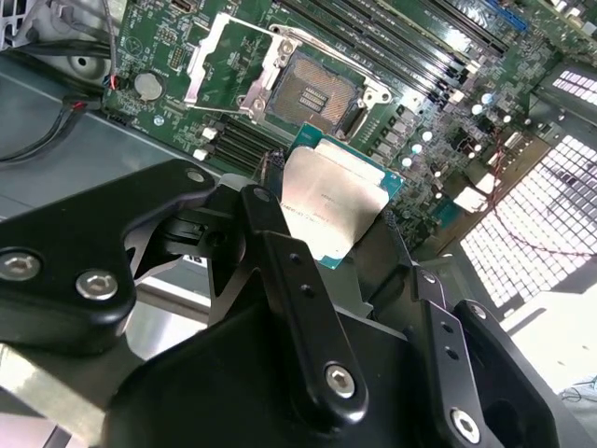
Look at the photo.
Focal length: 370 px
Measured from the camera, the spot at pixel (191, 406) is 0.056 meters away.
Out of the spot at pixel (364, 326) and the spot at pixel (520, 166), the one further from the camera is the spot at pixel (520, 166).
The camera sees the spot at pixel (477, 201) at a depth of 0.300 meters.
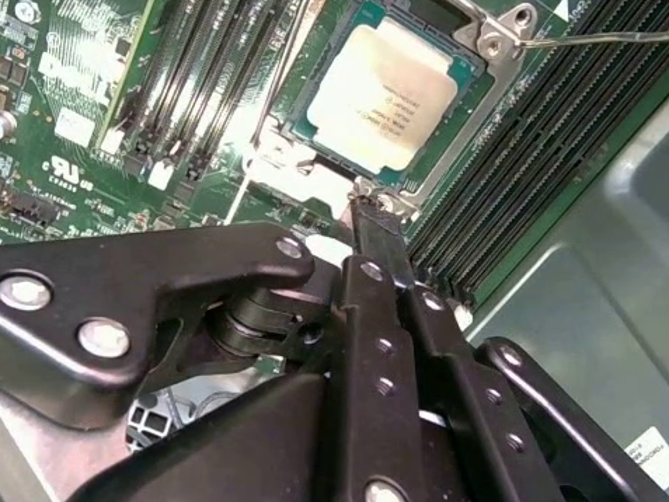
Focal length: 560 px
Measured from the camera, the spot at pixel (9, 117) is 0.207 meters away.
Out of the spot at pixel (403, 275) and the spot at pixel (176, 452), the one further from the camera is the spot at pixel (403, 275).
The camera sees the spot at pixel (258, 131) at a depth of 0.207 meters.
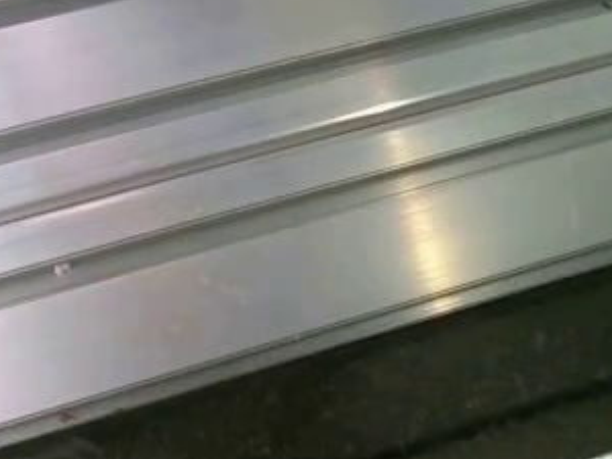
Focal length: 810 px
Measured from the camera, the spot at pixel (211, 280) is 0.233 meters away.
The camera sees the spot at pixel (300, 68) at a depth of 0.252 meters.
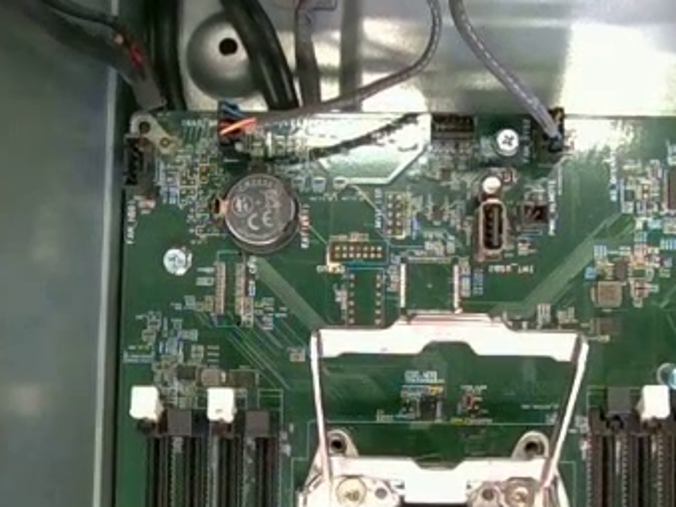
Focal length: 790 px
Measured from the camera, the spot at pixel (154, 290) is 0.230 meters away.
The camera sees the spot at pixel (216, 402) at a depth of 0.206 meters.
